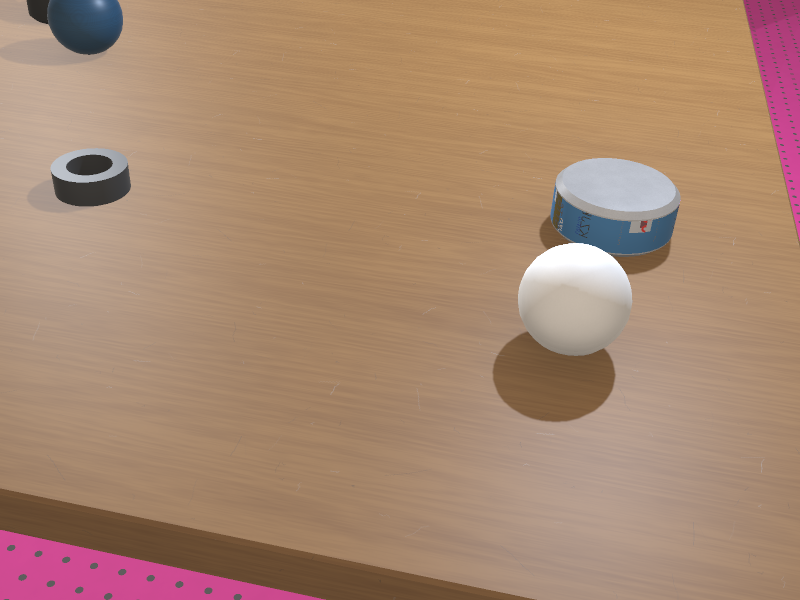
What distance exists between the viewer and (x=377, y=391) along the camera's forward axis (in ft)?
1.709

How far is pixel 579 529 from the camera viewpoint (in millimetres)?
447

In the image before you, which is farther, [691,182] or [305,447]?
[691,182]

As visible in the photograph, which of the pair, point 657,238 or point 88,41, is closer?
point 657,238

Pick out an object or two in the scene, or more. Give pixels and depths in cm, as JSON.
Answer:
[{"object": "can", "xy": [615, 206], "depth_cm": 62.9}]

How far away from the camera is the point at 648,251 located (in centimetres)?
64.2

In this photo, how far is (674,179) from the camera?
2.430 ft

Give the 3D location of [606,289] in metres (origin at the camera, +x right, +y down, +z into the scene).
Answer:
(0.111, -0.006, 0.515)

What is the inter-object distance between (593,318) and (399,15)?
1.999ft

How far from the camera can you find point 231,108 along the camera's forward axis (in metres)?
0.814

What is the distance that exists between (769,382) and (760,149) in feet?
1.035

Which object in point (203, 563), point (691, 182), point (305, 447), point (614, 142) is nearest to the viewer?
point (203, 563)

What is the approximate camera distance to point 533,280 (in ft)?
1.733

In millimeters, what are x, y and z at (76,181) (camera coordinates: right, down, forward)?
(-223, -82, 659)

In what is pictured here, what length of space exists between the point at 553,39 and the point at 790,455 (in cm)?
60.4

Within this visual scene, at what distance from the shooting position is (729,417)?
1.692ft

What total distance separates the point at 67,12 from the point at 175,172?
0.246 metres

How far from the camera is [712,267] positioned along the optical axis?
25.14 inches
